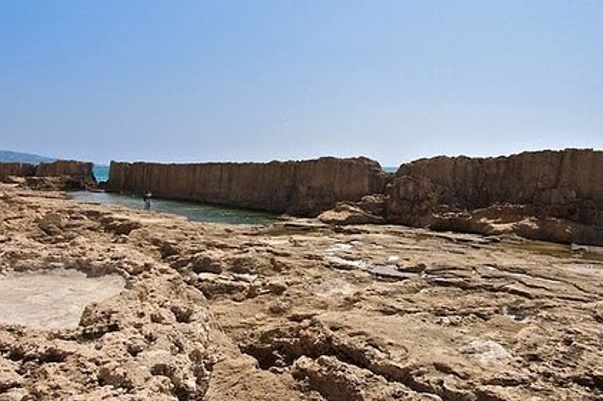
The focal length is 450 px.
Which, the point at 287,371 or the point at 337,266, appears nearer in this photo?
the point at 287,371

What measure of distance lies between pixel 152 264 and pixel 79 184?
48.8 m

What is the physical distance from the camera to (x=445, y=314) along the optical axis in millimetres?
6545

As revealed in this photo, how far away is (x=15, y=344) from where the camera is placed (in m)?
3.75

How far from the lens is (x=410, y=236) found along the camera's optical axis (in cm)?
1819

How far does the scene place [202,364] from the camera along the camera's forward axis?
180 inches

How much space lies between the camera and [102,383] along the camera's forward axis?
350 cm

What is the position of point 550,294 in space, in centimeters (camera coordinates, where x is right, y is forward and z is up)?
(450, 786, -170)

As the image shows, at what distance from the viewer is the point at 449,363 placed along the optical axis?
4780 millimetres

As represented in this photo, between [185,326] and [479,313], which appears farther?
[479,313]

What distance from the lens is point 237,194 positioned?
127 feet

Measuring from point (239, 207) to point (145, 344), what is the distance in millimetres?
34019

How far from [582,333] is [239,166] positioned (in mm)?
34641

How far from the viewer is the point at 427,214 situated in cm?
2439

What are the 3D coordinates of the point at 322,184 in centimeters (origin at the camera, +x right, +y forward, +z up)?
(153, 3173, 109)

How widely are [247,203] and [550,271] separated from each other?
29354 millimetres

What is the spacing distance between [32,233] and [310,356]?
7343mm

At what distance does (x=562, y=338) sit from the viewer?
5.54m

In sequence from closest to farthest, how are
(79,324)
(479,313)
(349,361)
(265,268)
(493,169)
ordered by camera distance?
1. (79,324)
2. (349,361)
3. (479,313)
4. (265,268)
5. (493,169)

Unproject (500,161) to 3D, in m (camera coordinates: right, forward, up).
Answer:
(11.56, 25.38, 2.22)

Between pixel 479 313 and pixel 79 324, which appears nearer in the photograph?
pixel 79 324

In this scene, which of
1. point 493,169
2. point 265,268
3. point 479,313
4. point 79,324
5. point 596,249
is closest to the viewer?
point 79,324

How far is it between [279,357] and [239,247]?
4919 mm
